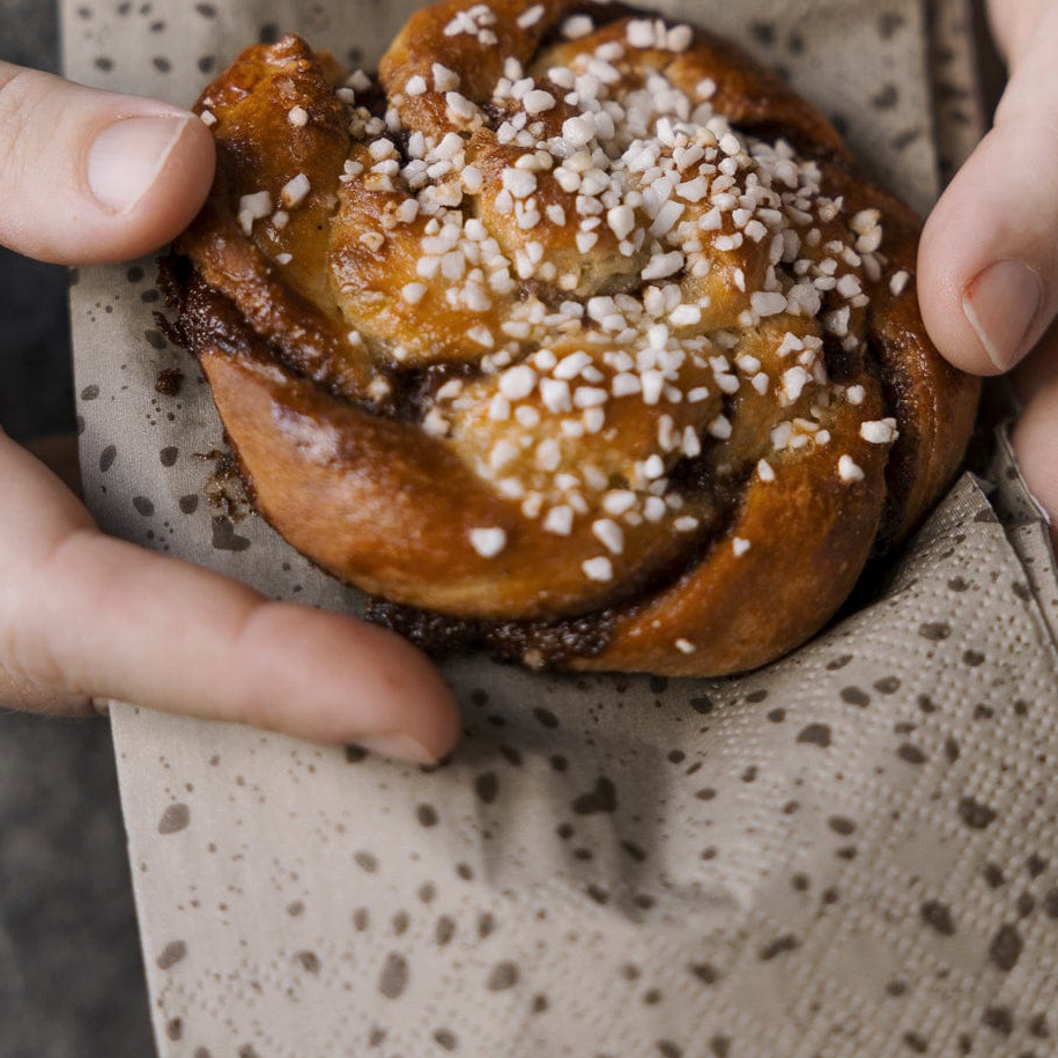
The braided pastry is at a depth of two hundred twenty-eight millimetres.
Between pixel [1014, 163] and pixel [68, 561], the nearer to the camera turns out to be pixel [68, 561].
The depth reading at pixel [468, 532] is two hundred eighteen millimetres.
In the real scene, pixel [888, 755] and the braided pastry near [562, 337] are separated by sixty-one millimetres, point to point.
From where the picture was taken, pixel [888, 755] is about two hundred fifteen millimetres away.
